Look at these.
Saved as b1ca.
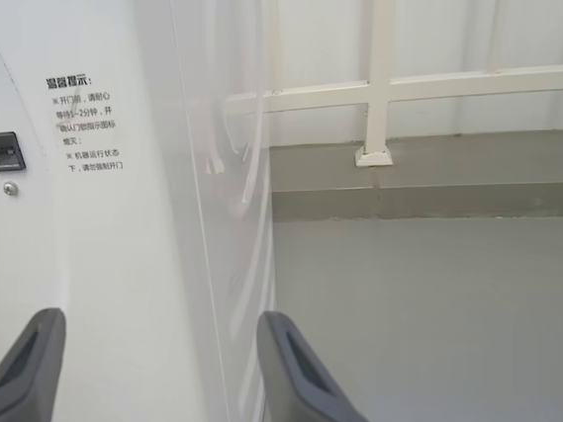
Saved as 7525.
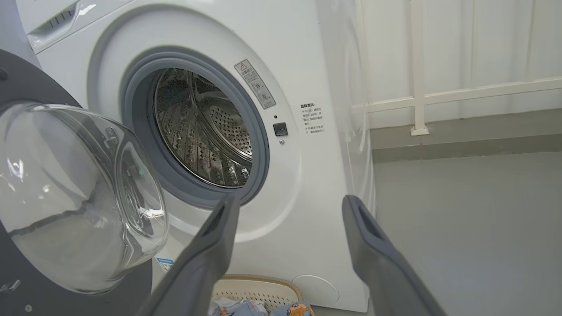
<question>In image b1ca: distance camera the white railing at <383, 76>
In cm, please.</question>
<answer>99.4</answer>
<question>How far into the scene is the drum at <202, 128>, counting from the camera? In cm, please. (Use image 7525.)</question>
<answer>84.9</answer>
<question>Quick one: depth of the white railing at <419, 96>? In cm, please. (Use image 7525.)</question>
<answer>104.3</answer>
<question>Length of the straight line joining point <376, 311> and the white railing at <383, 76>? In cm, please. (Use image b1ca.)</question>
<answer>44.0</answer>
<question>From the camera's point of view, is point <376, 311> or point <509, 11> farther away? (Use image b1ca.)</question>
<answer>point <509, 11></answer>
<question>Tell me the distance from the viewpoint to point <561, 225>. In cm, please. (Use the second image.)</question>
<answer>64.3</answer>
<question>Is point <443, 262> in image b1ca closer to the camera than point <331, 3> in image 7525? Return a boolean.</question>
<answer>False</answer>
